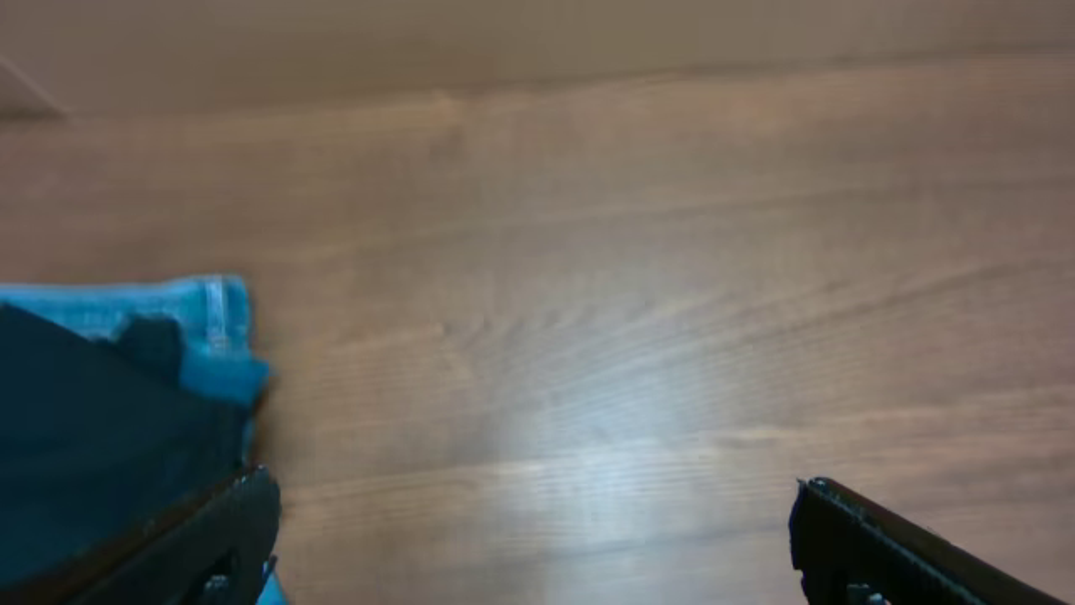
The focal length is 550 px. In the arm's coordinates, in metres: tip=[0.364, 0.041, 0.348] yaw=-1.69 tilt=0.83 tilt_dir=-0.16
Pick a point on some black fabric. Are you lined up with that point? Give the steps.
Black fabric: at (118, 444)
Spot straight below the gripper: (514, 512)
Gap right in the picture ~ -0.229 m
Gap up in the picture ~ 0.032 m
Picture right, in the arm's axes = (cos(yaw), sin(yaw)) = (cos(-1.69), sin(-1.69)) = (-0.119, -0.993)
Picture up, in the arm's axes = (-sin(yaw), cos(yaw)) = (0.993, -0.119)
Move = gap right * picture right + gap up * picture up = -0.229 * (-0.119, -0.993) + 0.032 * (0.993, -0.119) = (0.059, 0.224) m
New position = tip + move = (0.364, 0.041) + (0.059, 0.224) = (0.423, 0.265) m
Length of the move = sqrt(0.059**2 + 0.224**2) = 0.232 m
Lined up (within 0.02 m)? 0.232 >= 0.02, so no
